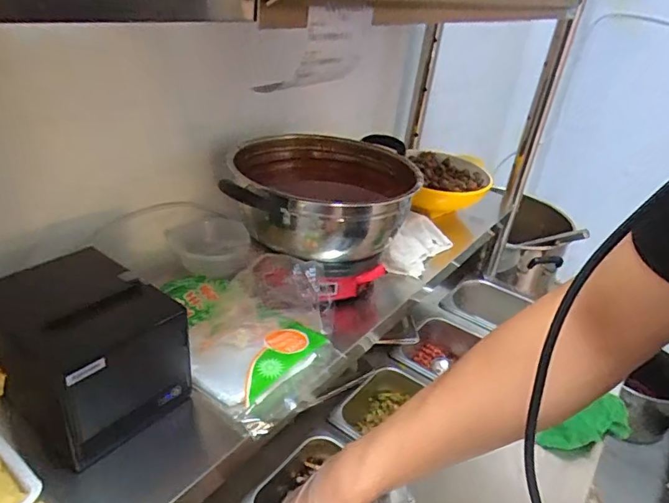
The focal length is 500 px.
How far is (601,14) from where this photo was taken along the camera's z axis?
159.2cm

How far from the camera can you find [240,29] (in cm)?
30.0

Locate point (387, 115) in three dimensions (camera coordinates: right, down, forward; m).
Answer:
(0.130, -0.332, 1.213)

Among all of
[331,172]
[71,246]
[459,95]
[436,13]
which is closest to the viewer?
[436,13]

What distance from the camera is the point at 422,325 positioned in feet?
3.18

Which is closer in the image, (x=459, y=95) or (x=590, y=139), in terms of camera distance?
(x=459, y=95)

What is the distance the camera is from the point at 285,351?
1.849 feet

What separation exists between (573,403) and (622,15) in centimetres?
171.8

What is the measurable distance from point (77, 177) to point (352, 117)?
2.366 ft

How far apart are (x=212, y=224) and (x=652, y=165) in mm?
1902

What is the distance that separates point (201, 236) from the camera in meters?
0.73

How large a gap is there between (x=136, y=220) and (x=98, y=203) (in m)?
0.07

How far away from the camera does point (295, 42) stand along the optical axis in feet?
1.10

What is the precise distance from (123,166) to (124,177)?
2.1 centimetres

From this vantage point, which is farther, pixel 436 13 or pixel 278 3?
pixel 436 13

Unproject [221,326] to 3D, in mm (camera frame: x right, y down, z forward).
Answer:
(-129, 86, 567)

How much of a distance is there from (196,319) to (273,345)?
0.11m

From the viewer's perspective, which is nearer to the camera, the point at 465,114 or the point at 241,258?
the point at 241,258

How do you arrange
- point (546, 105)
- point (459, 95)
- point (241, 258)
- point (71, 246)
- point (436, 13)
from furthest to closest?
1. point (459, 95)
2. point (546, 105)
3. point (241, 258)
4. point (71, 246)
5. point (436, 13)

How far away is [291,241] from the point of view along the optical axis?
60.9cm

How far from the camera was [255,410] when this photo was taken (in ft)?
1.61

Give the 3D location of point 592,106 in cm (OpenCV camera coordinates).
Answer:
(93.7, -52.8, 180.1)

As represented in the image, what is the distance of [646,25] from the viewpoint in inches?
66.71
